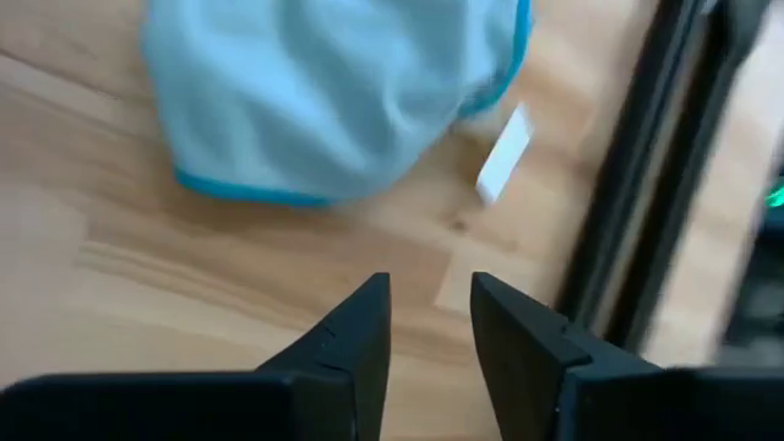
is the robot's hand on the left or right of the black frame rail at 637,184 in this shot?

left

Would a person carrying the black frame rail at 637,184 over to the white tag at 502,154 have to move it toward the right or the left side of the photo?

left

